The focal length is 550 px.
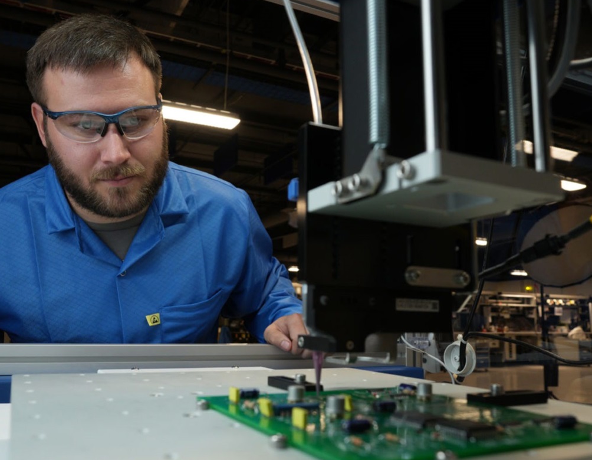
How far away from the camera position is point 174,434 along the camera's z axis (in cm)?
52

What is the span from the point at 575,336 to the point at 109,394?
4.36 metres

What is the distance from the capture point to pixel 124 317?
153cm

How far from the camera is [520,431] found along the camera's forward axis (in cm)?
56

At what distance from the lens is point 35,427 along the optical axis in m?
0.54

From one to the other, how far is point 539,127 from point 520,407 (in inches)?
14.8

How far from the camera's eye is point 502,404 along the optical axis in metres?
0.72

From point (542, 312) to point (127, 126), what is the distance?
4675 mm

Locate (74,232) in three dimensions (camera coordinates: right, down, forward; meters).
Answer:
(-0.64, 0.01, 1.57)

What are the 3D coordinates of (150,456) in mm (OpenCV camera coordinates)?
(-118, 183, 442)

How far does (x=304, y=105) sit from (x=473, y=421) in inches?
302

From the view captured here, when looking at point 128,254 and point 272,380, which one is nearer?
point 272,380

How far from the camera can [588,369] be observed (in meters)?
4.30

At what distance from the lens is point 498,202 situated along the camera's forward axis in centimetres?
61

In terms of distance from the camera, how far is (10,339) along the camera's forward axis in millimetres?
1702

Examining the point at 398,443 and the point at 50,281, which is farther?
the point at 50,281

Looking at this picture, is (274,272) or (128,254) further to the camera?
(274,272)

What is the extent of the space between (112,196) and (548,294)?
4.47 metres

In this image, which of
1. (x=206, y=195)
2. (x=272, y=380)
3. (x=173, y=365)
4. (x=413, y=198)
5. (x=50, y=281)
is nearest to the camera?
(x=413, y=198)

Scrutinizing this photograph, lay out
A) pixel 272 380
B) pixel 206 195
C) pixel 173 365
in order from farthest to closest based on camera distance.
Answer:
pixel 206 195 → pixel 173 365 → pixel 272 380

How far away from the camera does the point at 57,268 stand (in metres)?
1.54

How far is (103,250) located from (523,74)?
1.17m

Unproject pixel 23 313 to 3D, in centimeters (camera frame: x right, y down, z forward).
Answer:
(-74, 23, 149)
